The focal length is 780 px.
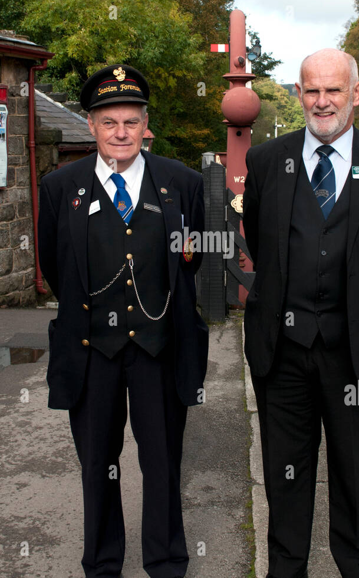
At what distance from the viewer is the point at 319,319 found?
301 cm

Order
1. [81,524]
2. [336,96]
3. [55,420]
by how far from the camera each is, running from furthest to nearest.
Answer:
1. [55,420]
2. [81,524]
3. [336,96]

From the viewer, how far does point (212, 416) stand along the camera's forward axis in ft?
17.7

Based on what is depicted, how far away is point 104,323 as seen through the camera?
3112 millimetres

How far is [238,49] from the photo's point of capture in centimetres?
966

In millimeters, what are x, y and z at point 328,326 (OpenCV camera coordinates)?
(575, 144, 2998)

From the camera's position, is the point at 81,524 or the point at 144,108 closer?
the point at 144,108

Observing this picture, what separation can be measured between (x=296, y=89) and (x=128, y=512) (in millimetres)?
2246

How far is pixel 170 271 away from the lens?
3.10m

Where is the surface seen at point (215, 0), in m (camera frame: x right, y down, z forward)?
(1.79, -14.40, 38.50)

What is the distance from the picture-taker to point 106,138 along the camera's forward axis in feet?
9.91

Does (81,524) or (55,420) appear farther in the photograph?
(55,420)

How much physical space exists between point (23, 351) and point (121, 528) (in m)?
3.99

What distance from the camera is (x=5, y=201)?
10.7m

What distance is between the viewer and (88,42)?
84.3 feet

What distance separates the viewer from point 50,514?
3.95m

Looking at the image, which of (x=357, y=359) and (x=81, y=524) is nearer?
(x=357, y=359)

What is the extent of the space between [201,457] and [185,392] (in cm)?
164

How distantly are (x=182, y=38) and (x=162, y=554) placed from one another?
27809 millimetres

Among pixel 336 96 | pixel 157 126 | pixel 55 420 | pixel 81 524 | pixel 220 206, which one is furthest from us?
pixel 157 126

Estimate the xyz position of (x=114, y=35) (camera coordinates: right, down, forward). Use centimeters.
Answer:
(-229, -891, 2716)

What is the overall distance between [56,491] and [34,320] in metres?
4.76

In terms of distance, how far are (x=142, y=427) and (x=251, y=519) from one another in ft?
3.46
